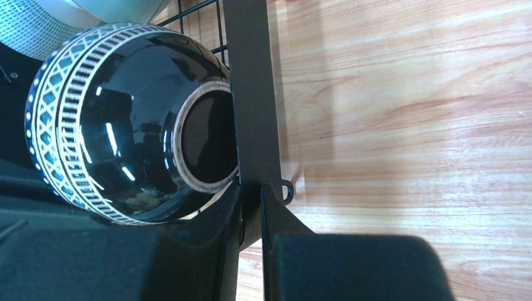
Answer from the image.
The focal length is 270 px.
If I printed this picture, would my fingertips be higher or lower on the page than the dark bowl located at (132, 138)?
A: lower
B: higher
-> A
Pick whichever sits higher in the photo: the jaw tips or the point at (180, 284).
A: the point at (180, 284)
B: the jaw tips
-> B
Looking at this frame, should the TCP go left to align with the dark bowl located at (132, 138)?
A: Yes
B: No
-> A
